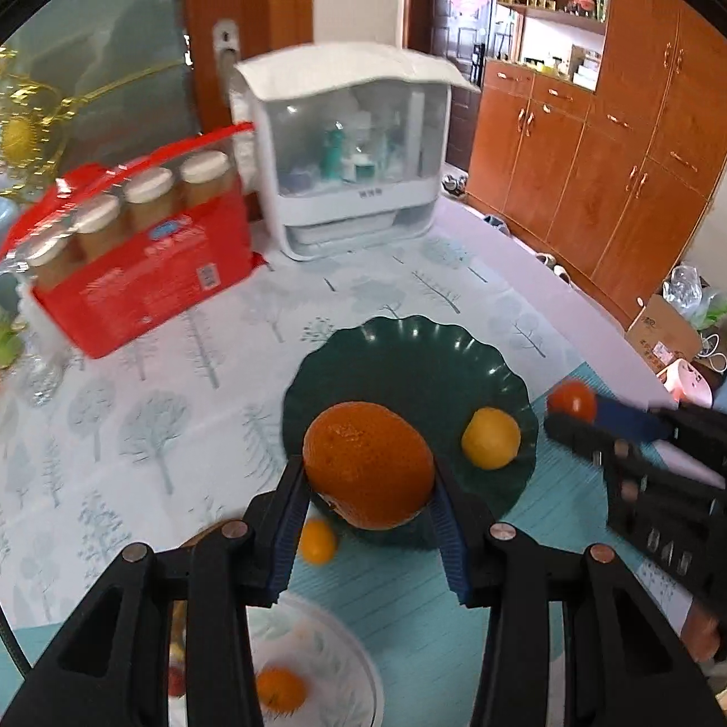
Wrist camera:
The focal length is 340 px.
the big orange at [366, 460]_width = 4 cm
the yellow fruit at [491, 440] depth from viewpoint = 27 cm
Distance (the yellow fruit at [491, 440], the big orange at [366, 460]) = 20 cm
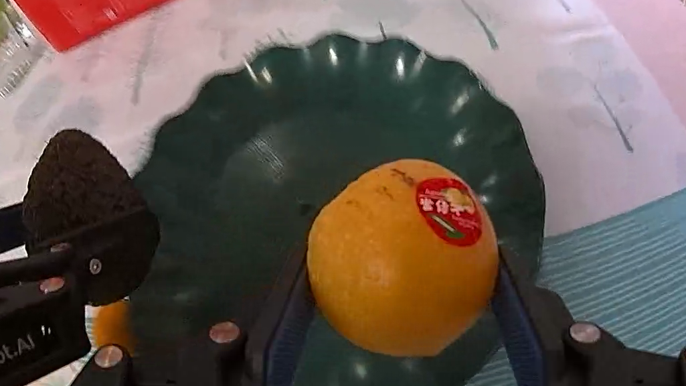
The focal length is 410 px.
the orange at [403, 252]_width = 5 cm
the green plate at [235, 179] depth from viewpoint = 23 cm
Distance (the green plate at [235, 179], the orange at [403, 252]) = 17 cm
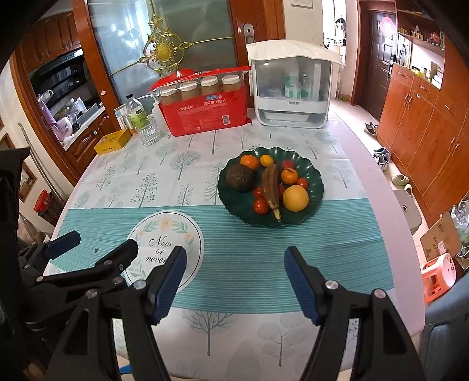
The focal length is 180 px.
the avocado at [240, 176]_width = 6 cm
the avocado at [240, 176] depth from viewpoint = 37 cm
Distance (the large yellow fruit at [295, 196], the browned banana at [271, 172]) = 7 cm
